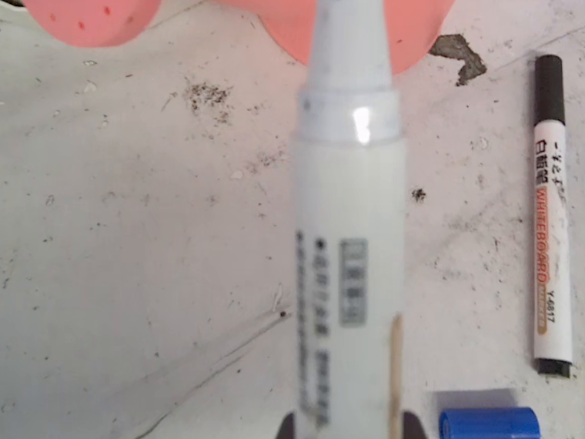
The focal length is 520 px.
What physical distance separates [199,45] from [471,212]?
0.14 meters

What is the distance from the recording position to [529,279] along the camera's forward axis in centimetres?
21.7

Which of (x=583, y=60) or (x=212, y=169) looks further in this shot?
(x=583, y=60)

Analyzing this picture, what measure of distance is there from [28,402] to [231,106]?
0.12 meters

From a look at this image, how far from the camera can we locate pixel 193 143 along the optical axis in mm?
218

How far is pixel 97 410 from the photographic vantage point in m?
0.19

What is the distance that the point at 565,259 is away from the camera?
0.676 ft

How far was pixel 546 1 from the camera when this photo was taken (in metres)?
0.26

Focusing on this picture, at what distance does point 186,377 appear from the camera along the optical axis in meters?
0.20

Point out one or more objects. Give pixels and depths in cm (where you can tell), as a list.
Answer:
- black-capped pen [551, 216]: 21.1 cm
- loose blue cap [488, 429]: 18.9 cm
- white pen [349, 216]

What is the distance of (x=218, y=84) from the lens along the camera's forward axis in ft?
0.74

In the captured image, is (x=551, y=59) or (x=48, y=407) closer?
(x=48, y=407)

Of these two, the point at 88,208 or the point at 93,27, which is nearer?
the point at 93,27

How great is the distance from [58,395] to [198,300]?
51 millimetres

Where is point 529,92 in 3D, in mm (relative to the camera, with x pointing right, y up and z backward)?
(118, 59, -240)

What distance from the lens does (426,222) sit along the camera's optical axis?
0.717 ft

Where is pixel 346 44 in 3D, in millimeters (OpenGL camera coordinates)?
(6, 17, -53)

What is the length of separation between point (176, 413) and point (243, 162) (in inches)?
3.50
